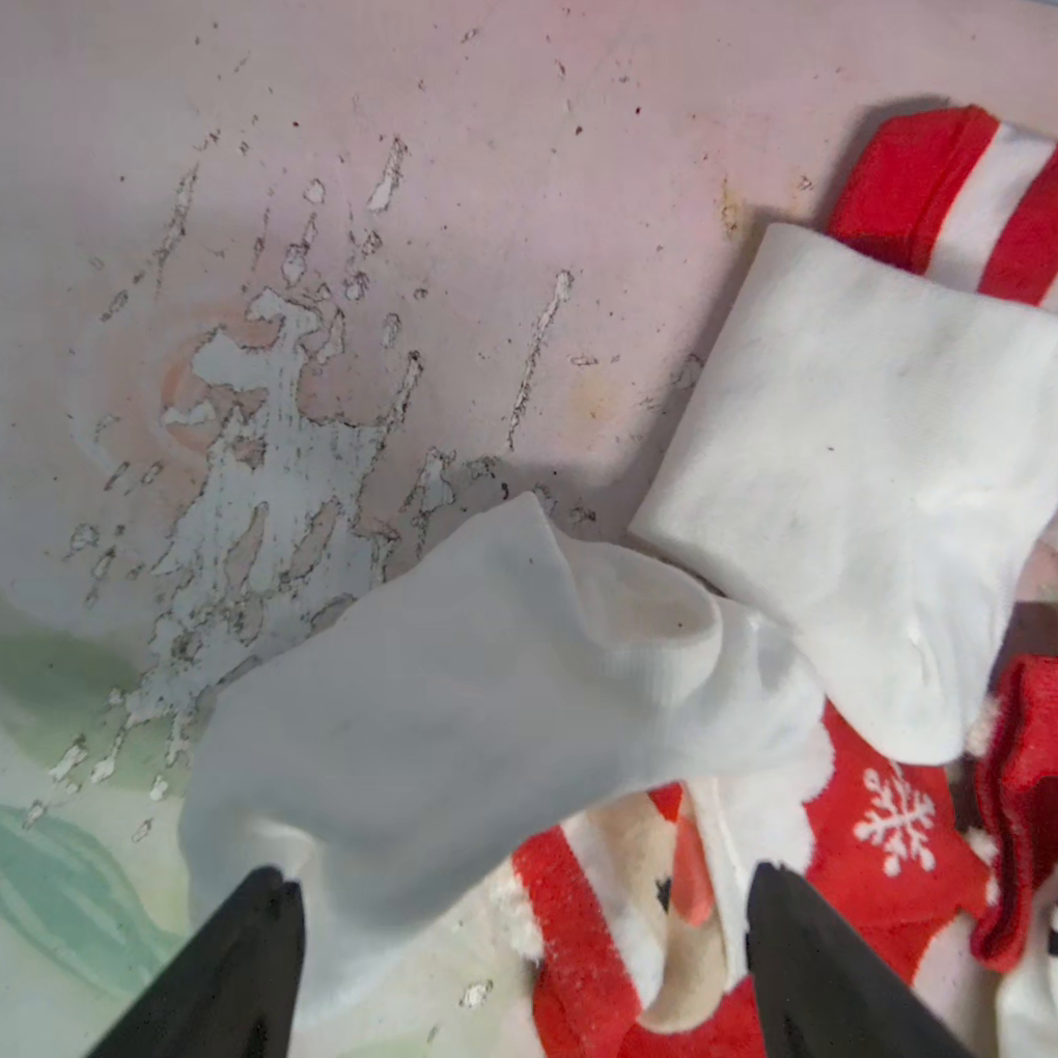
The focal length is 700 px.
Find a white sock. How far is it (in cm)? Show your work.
Position in the image: (893, 420)
Edge pixels: (690, 403), (1025, 558)
Span in the image = sqrt((1025 - 690)^2 + (558 - 403)^2) = 369 px
Physical span ≈ 8.2 cm
Depth = focal length * physical span / span in the image = 700 * 8.2 / 369 = 15.6 cm
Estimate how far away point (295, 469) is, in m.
0.152
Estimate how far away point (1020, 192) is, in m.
0.168
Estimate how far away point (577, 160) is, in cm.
16.2
